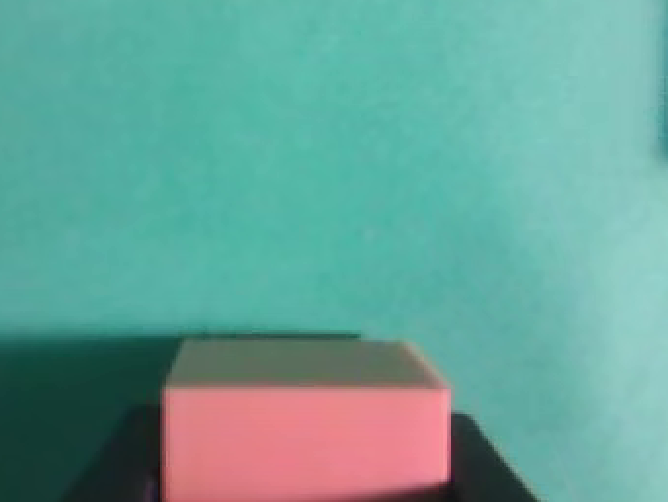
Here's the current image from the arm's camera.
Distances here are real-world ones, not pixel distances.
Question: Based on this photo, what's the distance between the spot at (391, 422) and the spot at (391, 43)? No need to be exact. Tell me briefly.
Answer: Somewhere around 0.05 meters.

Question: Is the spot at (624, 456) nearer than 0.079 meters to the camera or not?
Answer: no

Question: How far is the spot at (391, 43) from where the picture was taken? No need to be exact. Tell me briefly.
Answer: Around 0.13 meters.

